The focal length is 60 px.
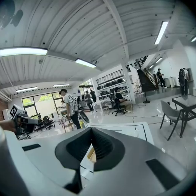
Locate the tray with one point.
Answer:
(90, 154)

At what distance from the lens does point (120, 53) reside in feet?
8.860

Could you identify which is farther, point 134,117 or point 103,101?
point 103,101

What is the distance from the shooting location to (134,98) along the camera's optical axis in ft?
11.205

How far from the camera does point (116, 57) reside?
3081 millimetres

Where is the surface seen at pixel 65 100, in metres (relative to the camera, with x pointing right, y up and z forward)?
(-0.932, -0.061, 1.534)

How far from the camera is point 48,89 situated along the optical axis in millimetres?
3771

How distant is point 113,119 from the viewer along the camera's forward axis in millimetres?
2427

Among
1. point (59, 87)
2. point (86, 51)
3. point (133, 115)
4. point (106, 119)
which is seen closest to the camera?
point (86, 51)

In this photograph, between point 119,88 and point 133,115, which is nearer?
point 133,115

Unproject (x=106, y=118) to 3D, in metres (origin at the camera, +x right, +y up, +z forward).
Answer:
(0.416, -0.989, 2.774)

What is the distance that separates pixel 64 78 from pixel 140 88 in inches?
260.59

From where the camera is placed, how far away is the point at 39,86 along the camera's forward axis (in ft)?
9.296

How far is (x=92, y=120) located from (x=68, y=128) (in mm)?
1219

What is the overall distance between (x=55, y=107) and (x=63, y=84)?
2.143 meters

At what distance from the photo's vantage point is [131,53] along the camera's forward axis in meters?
2.833

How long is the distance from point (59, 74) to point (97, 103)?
279.3cm

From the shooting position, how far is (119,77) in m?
3.442
